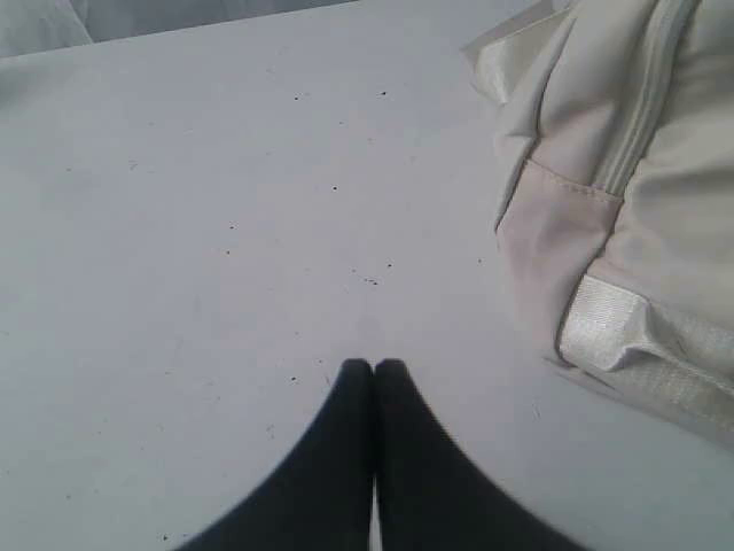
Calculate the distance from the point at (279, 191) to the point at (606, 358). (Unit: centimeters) 25 centimeters
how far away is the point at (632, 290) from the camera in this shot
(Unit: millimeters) 240 millimeters
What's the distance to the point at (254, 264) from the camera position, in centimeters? 35 centimeters
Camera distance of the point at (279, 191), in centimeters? 40 centimeters
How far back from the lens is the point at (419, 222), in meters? 0.36 meters
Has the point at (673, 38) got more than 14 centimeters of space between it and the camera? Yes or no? Yes
